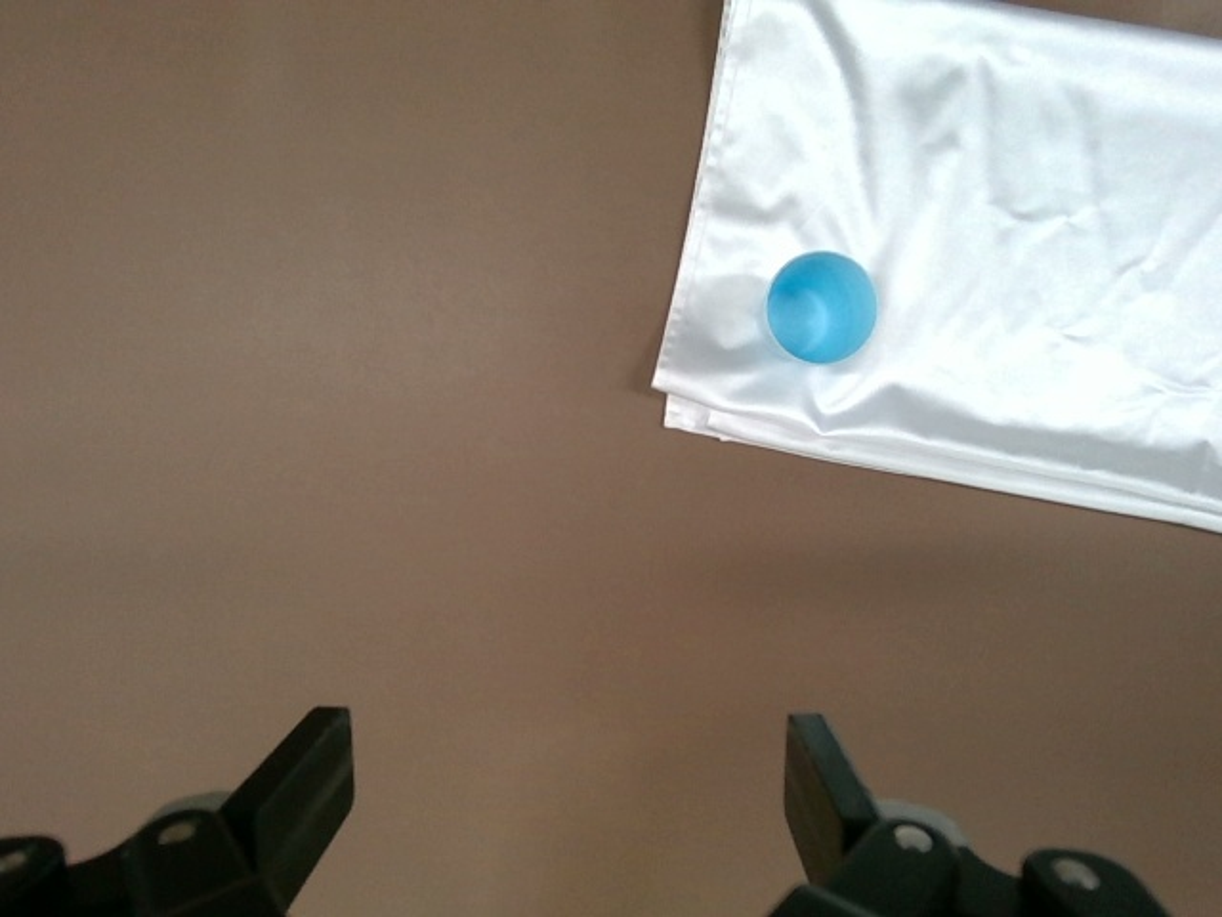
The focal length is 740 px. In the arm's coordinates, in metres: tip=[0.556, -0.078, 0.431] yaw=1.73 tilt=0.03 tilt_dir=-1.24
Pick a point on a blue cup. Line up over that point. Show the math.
Blue cup: pixel (825, 308)
Where the gripper would land: (620, 493)
Error right in the picture ~ 0.142 m
Error up in the picture ~ 0.134 m
Picture right, in the arm's axes = (cos(yaw), sin(yaw)) = (cos(1.73), sin(1.73)) = (-0.159, 0.987)
Picture up, in the arm's axes = (-sin(yaw), cos(yaw)) = (-0.987, -0.159)
Move = error right * picture right + error up * picture up = 0.142 * (-0.159, 0.987) + 0.134 * (-0.987, -0.159) = (-0.155, 0.119) m
Target = tip + move = (0.556, -0.078) + (-0.155, 0.119) = (0.401, 0.041) m
Length of the move = sqrt((-0.155)**2 + 0.119**2) = 0.195 m
Already lined up (within 0.02 m)? 0.195 >= 0.02, so no
